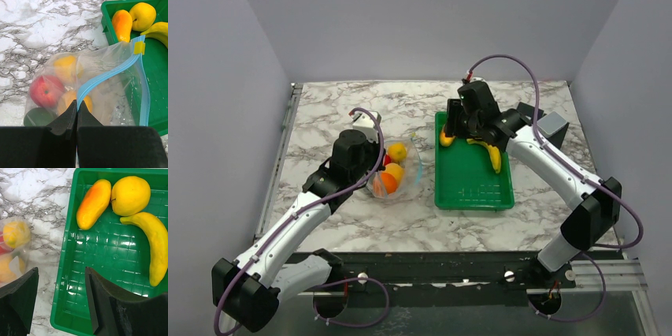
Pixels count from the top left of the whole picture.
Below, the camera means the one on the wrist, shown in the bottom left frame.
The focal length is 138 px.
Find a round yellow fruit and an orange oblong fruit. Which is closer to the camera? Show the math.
Round yellow fruit: at (130, 195), depth ≈ 25.8 cm
Orange oblong fruit: at (93, 203), depth ≈ 29.2 cm
Compare the depths: 25.8 < 29.2
Answer: round yellow fruit
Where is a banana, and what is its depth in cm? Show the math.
Pixel: (158, 246)
Opposite edges: (137, 213), (165, 272)
Apparent size = √((165 − 137)² + (272 − 213)²) = 65 px
Physical size ≈ 13.0 cm
Depth = focal length × physical size ÷ apparent size = 138 × 13.0 ÷ 65 = 27.6 cm
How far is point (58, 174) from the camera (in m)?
0.367
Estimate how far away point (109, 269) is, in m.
0.344
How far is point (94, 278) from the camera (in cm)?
10.6
